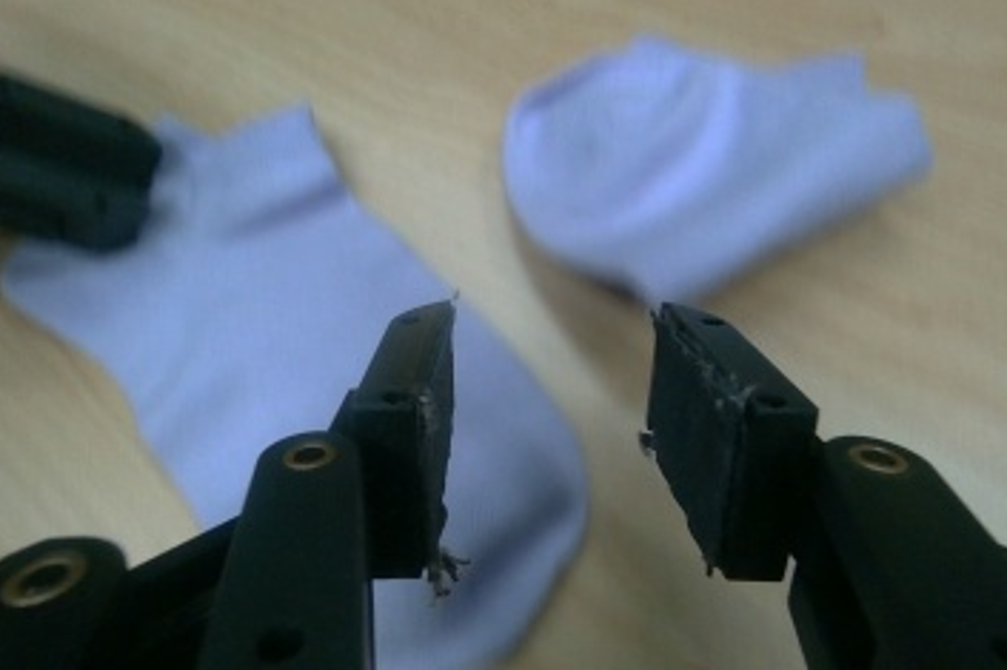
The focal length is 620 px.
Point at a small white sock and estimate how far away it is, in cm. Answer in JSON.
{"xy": [688, 158], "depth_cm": 16.0}
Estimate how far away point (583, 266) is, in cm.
15.8
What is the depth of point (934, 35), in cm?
19.3
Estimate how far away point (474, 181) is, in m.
0.184
